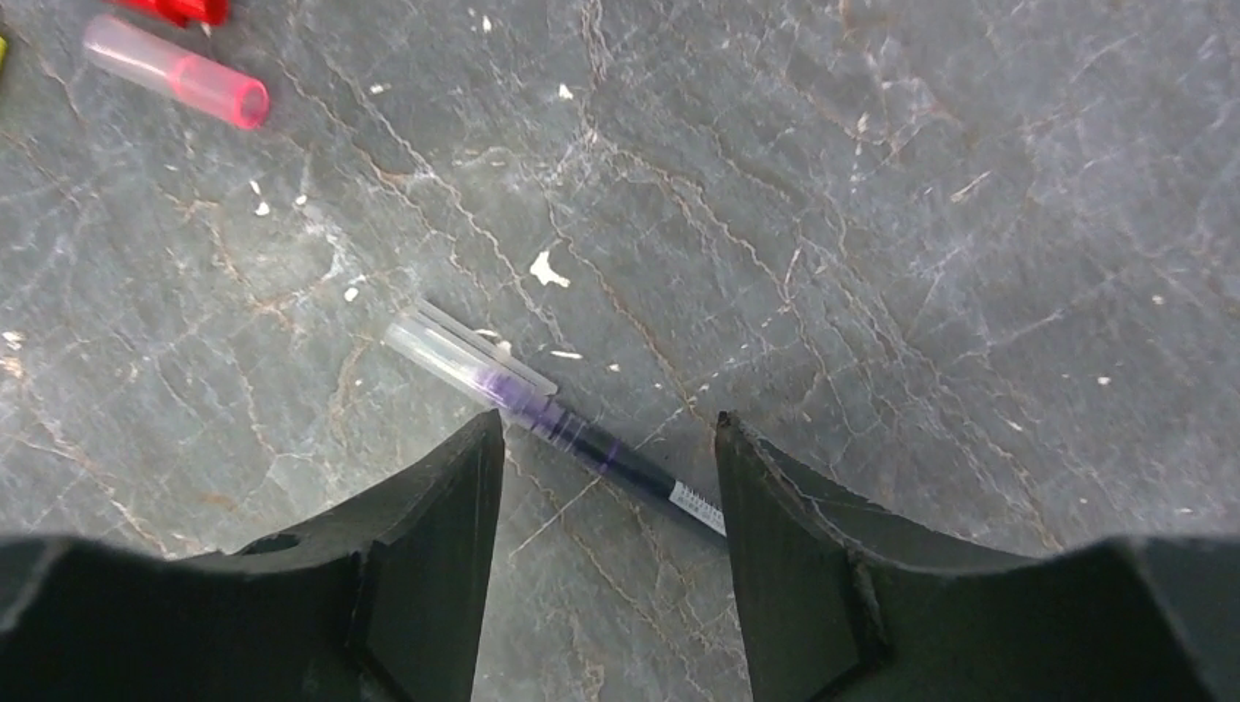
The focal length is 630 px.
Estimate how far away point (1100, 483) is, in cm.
17.5
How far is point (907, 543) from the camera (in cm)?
7.4
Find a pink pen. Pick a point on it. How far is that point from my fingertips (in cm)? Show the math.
Where the fingertips would meet: pixel (610, 424), depth ≈ 15.0 cm
Pink pen: pixel (126, 51), depth ≈ 15.1 cm
Ahead = object depth − fingertip depth = 15.1 − 15.0 = 0.1 cm
Right of the fingertips ≈ -11.7 cm
Down from the fingertips ≈ -8.9 cm
Distance = √(ahead² + right² + down²) = √(0.1² + (-11.7)² + (-8.9)²) = 14.7 cm
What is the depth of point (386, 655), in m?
0.07
